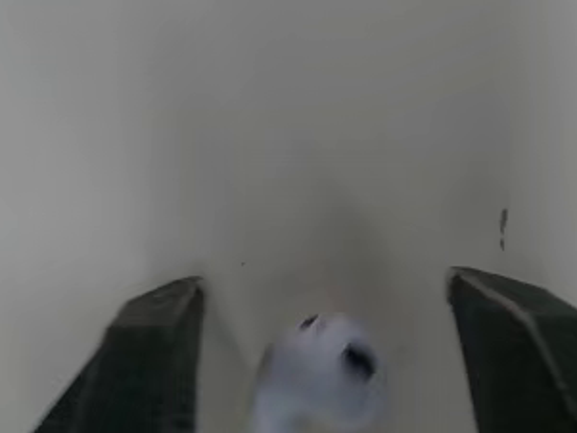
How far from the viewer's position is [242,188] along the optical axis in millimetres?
100

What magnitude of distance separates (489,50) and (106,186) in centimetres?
5.5

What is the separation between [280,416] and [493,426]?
30mm

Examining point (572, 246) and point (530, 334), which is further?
point (572, 246)

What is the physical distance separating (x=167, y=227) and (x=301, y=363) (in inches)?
1.02

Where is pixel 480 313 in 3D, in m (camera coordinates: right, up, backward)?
(0.022, -0.011, -0.086)

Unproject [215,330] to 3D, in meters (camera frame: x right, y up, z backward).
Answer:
(-0.010, -0.016, -0.104)

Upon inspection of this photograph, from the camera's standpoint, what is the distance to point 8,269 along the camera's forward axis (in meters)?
0.100

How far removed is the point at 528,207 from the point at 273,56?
0.137 feet

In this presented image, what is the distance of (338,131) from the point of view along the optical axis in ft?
0.328

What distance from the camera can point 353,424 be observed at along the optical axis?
0.336 ft

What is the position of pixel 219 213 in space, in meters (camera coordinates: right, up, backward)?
(-0.010, 0.000, -0.101)

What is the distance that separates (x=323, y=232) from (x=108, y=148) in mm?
31

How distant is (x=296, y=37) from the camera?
9.7 cm

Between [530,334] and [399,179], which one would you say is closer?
[530,334]

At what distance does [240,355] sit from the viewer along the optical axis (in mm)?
103

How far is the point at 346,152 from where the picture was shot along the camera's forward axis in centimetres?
10.1

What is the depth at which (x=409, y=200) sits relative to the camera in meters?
0.103

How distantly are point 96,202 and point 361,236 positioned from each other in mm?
36

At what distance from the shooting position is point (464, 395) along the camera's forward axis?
107 mm
